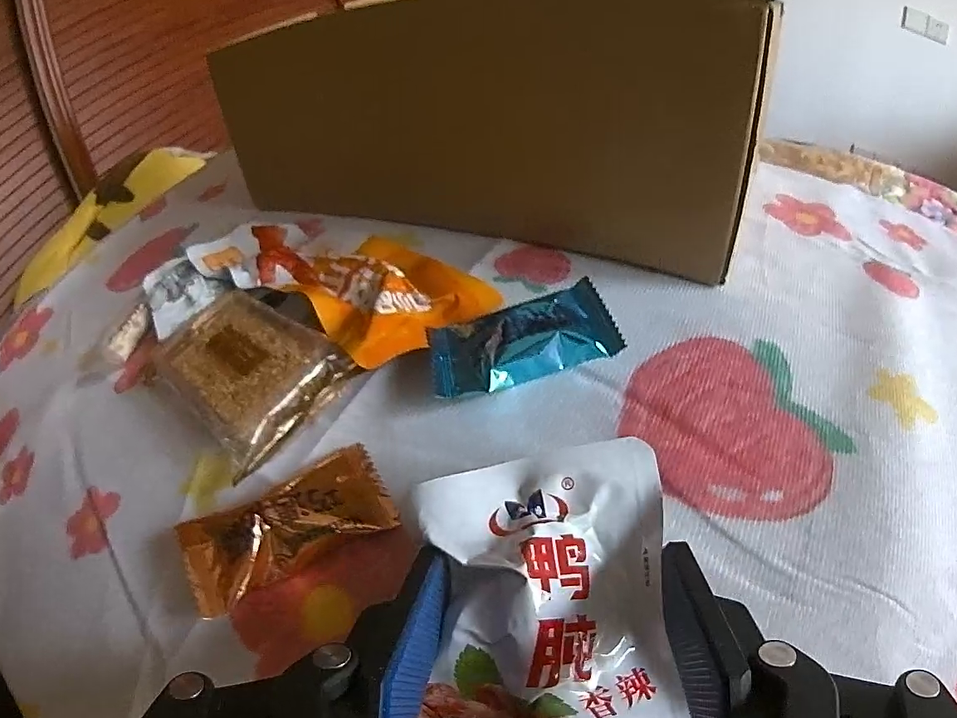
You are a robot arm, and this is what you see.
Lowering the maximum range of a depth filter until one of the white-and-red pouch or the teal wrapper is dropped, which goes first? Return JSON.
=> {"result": "the teal wrapper"}
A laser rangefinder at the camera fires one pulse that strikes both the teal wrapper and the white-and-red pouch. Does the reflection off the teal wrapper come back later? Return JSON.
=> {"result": "yes"}
